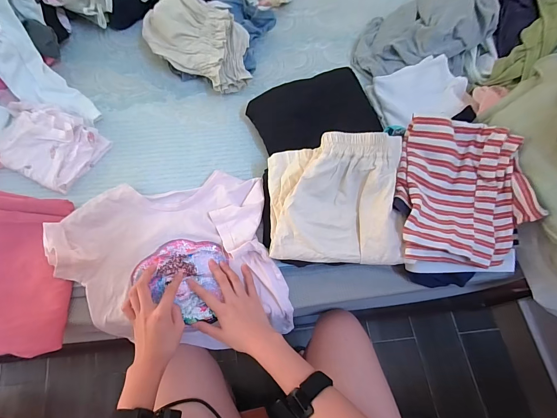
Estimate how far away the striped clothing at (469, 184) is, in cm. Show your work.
Edges: (469, 123), (469, 271)
True size: about 21.8 cm
Size in pixels = 271 - 123 = 148 px
Focal length: about 310 px
Depth = focal length * true size / size in pixels = 310 * 21.8 / 148 = 45.7 cm
